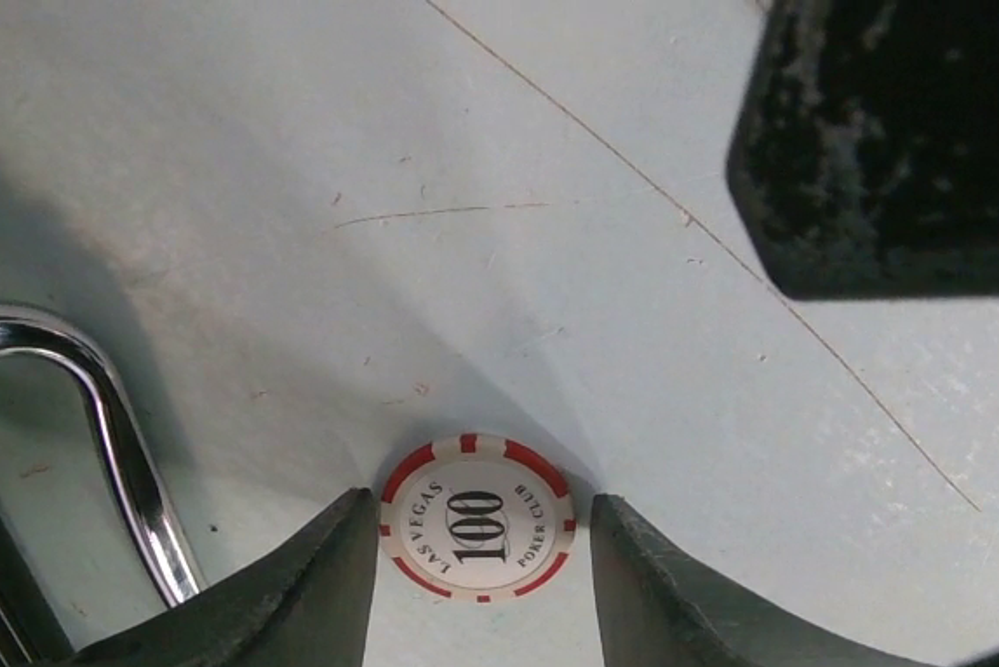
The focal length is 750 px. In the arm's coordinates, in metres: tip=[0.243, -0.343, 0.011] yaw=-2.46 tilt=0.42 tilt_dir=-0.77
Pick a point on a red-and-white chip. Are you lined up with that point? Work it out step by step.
Red-and-white chip: at (474, 500)
Where the gripper would land: (475, 504)
Gap right in the image ~ -0.001 m
Gap up in the image ~ 0.001 m
Image right, in the arm's axes = (cos(yaw), sin(yaw)) = (cos(-2.46), sin(-2.46)) = (-0.777, -0.630)
Image up, in the arm's axes = (-sin(yaw), cos(yaw)) = (0.630, -0.777)
Move = gap right * image right + gap up * image up = -0.001 * (-0.777, -0.630) + 0.001 * (0.630, -0.777) = (0.001, 0.000) m
New position = tip + move = (0.243, -0.343) + (0.001, 0.000) = (0.244, -0.343) m
Length of the move = sqrt(0.001**2 + 0.000**2) = 0.001 m
Lined up (within 0.02 m)? 0.001 < 0.02, so yes
